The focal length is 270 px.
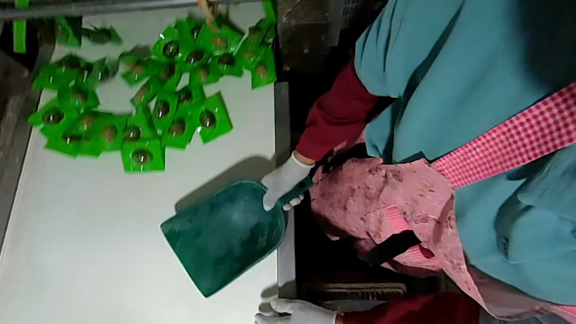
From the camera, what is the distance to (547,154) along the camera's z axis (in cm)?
15.8

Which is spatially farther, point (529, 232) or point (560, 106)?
point (529, 232)

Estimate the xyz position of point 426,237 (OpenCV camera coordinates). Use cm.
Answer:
(17.9, 9.8, 35.4)

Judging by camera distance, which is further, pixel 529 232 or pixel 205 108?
pixel 205 108

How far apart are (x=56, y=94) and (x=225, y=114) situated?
1.506 feet

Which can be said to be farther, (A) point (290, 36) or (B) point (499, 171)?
(A) point (290, 36)

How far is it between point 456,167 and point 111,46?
35.84 inches

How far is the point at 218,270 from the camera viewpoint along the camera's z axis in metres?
0.57

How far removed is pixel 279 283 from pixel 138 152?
0.44 m

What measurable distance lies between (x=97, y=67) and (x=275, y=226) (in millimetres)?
650

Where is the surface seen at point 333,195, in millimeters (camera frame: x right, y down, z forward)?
(108, 79, 650)

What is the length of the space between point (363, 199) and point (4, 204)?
864 mm

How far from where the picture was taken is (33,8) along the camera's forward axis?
578 mm

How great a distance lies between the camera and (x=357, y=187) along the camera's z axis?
1.701ft

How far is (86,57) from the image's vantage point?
30.61 inches

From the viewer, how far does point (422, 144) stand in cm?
25.5

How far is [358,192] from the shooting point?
52.2 cm

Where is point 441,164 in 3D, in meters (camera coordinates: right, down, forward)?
(0.134, 0.002, 0.239)

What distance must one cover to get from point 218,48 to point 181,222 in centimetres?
45.9

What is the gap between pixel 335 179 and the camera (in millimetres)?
635

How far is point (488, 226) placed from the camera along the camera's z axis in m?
0.23

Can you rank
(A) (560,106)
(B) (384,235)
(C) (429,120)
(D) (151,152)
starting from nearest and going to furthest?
(A) (560,106) → (C) (429,120) → (B) (384,235) → (D) (151,152)

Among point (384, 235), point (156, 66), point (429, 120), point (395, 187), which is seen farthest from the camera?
point (156, 66)
